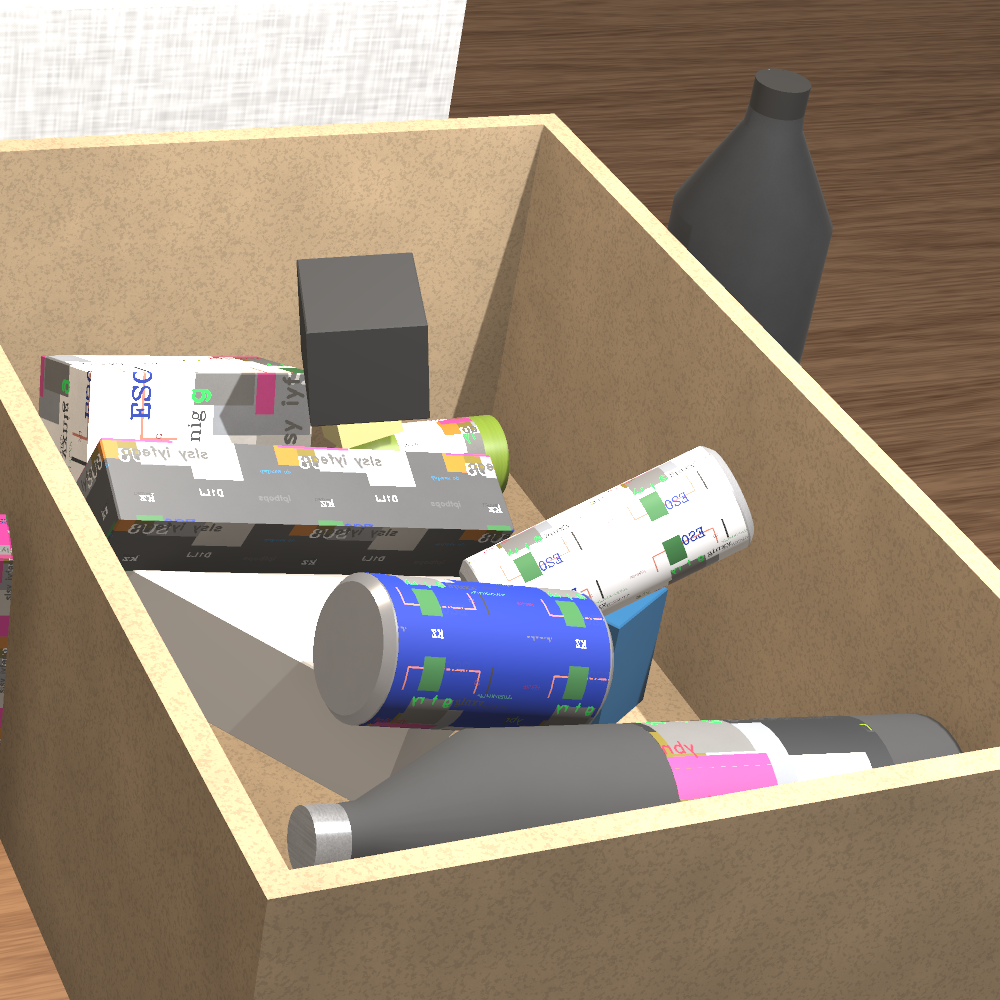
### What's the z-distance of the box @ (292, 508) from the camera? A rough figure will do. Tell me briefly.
Maybe 125 cm.

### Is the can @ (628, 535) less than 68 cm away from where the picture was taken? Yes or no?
no

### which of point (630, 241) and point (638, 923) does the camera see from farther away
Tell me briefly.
I think point (630, 241).

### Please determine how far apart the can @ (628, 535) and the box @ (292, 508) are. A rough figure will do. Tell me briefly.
I get 16 cm.

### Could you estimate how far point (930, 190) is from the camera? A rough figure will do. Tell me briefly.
Close to 415 cm.

